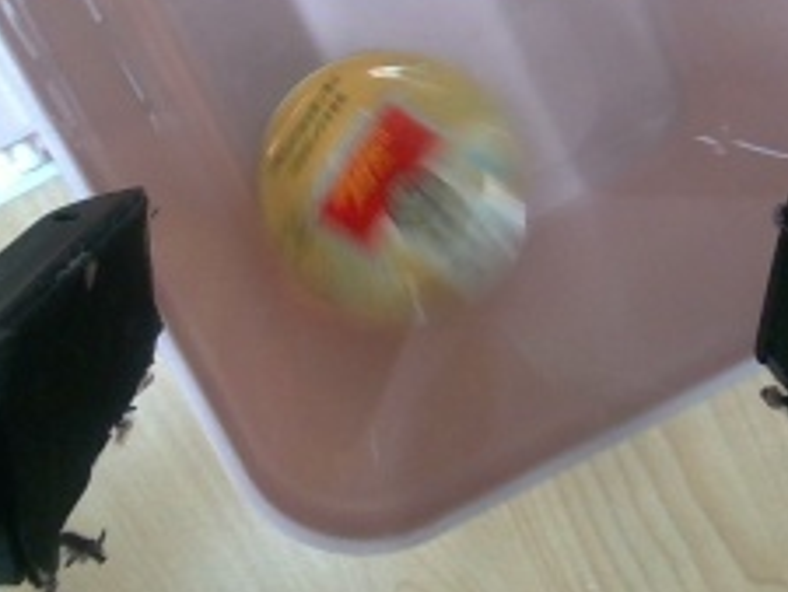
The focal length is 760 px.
The round herbal candy tin at (390, 173) less wide than 4 cm? Reply YES or NO.
NO.
Compute the depth of the round herbal candy tin at (390, 173) in camera coordinates.
22.2 cm.
